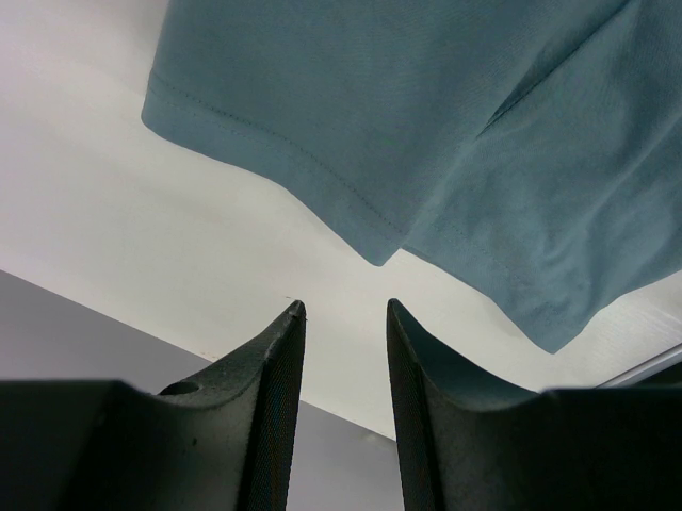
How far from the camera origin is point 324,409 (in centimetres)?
33.6

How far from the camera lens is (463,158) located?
0.168 meters

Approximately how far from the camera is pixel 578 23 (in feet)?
0.446

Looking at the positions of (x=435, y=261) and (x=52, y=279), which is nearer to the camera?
(x=435, y=261)

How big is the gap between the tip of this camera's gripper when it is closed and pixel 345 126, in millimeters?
76

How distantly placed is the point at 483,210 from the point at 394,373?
3.96 inches

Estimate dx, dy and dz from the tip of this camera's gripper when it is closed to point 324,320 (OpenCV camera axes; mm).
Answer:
(-13, 22, 118)

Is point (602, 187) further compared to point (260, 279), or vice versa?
point (260, 279)

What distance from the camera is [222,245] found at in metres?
0.239

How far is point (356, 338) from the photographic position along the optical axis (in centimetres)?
27.4

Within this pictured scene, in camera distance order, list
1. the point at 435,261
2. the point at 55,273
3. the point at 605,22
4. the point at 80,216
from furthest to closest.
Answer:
the point at 55,273, the point at 80,216, the point at 435,261, the point at 605,22

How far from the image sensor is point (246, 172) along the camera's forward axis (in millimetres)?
206

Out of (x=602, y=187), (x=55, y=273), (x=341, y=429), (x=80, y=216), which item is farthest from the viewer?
(x=341, y=429)

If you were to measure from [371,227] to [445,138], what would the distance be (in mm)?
54

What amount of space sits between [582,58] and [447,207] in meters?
0.076

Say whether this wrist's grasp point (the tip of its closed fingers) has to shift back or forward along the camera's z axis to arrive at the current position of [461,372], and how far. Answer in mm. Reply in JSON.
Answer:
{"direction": "back", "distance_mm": 66}

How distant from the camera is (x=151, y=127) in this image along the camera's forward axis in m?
0.178

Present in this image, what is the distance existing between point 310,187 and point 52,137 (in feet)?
0.445

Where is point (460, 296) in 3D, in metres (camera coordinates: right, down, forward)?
(0.065, 0.022, 0.237)

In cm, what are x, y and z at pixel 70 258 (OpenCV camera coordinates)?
(-17.7, 0.1, 26.4)

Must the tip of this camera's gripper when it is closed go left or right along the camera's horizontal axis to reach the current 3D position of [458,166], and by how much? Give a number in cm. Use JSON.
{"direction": "right", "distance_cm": 4.8}

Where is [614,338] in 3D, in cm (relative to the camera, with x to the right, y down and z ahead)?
(15.6, 4.7, 24.1)

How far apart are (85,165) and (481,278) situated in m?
0.214

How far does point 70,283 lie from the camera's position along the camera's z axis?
281 mm

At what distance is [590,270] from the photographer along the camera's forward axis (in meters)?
0.197

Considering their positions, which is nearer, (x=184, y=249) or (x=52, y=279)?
(x=184, y=249)

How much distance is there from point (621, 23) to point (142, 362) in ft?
1.177
